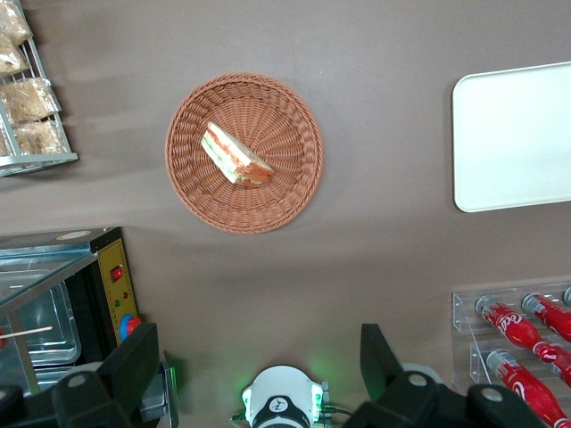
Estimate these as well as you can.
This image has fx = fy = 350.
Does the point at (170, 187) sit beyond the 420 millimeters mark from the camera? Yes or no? Yes
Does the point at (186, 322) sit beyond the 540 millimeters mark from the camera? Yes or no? Yes
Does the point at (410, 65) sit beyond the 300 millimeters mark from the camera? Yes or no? Yes
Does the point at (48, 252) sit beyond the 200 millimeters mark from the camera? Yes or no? Yes
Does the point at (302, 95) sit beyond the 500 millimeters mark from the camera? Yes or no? Yes
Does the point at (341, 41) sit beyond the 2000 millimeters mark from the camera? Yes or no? No
